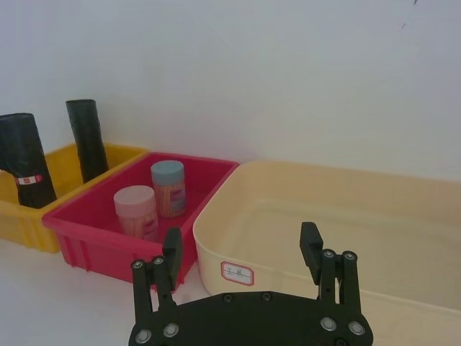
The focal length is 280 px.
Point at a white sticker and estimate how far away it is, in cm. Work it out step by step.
Position in the image: (235, 273)
Edges: (221, 269), (254, 278)
Size in the image = √((254 − 221)² + (278 − 269)²) = 34 px
Real size ≈ 3.2 cm
Depth = focal length × real size / size in the image = 280 × 3.2 / 34 = 26.4 cm
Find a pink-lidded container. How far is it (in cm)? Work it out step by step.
Position in the image: (135, 201)
Edges: (118, 216), (156, 211)
Size in the image = √((156 − 118)² + (216 − 211)²) = 38 px
Real size ≈ 4.5 cm
Depth = focal length × real size / size in the image = 280 × 4.5 / 38 = 33.2 cm
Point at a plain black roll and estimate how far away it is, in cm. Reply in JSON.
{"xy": [82, 111], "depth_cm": 45.3}
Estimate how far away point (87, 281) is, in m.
0.335
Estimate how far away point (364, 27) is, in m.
0.366
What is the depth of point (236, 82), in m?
0.445
